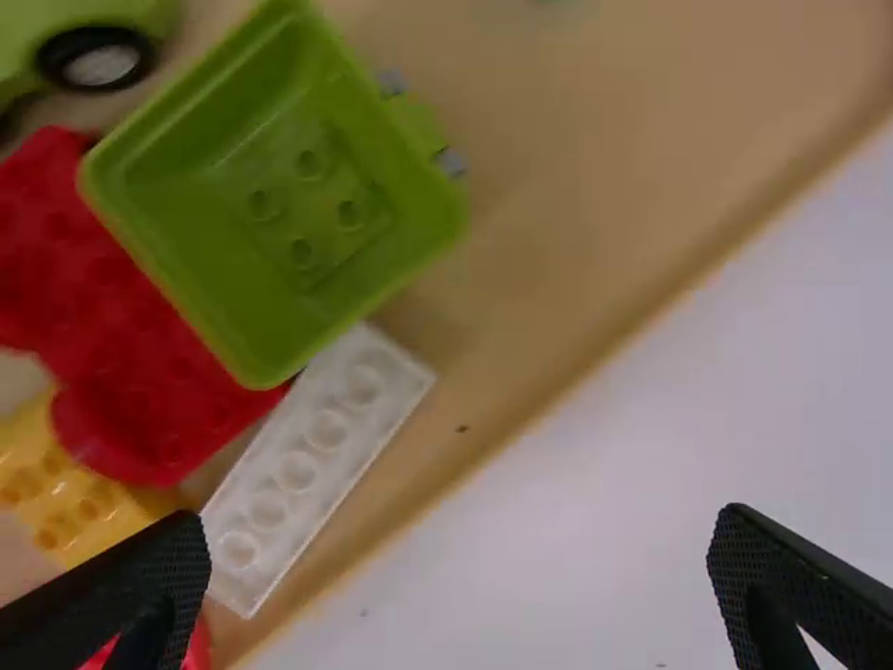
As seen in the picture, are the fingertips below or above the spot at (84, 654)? above
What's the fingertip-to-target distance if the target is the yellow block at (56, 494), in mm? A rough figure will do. 132 mm
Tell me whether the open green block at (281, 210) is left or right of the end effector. left
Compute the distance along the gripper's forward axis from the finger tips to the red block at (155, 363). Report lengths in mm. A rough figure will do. 58 mm
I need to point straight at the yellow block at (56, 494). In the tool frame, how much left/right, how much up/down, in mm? 117 mm to the left; 36 mm down
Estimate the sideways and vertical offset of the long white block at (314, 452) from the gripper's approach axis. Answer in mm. 43 mm to the left; 29 mm down
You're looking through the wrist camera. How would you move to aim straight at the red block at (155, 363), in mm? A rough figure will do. 82 mm to the left; 3 mm up
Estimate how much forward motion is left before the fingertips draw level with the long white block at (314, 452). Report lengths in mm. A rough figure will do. 61 mm
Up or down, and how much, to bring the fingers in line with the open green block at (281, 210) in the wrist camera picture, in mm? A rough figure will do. 41 mm up
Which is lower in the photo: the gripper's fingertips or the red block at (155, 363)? the gripper's fingertips
